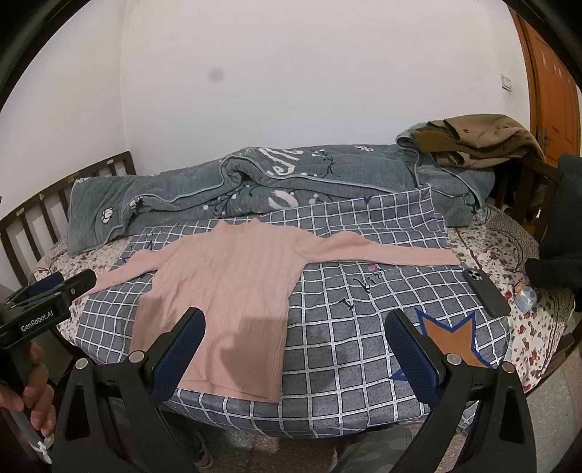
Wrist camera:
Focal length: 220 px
Estimate depth: point (380,305). No need to be exact.
0.36 metres

which is nearer, point (111,253) or point (417,366)
point (417,366)

Relative to point (262,259), how far back does point (222,136) sit? No need to be exact.
0.48 metres

